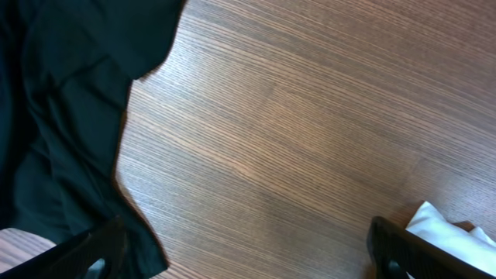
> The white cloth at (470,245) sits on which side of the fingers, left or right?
right
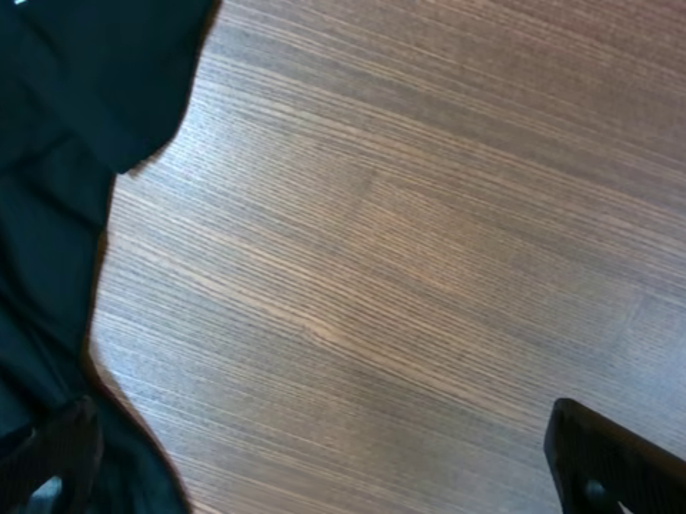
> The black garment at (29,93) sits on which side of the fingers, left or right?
left
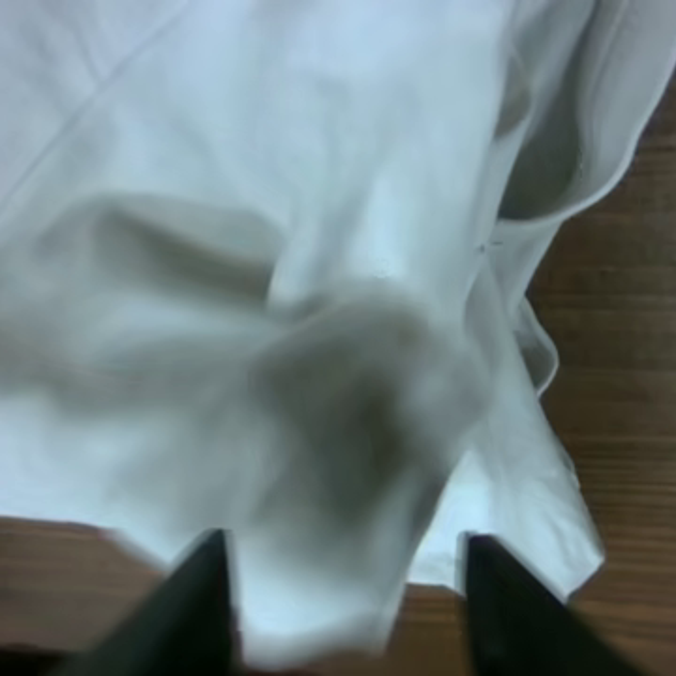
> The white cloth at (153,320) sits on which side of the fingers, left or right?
left
